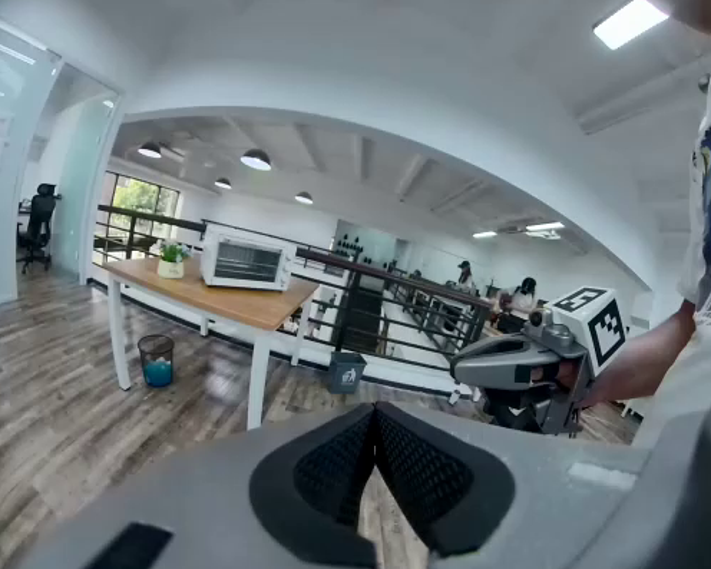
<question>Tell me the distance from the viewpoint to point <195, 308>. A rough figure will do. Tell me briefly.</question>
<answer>Maybe 804 mm.</answer>
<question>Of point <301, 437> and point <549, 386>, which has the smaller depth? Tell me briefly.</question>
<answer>Looks like point <301, 437>.</answer>
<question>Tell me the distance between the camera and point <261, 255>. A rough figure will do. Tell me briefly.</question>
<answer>1094 mm.</answer>
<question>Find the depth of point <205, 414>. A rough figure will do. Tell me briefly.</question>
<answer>The depth is 1100 mm.</answer>
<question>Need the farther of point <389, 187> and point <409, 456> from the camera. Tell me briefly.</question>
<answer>Point <389, 187> is deeper.</answer>
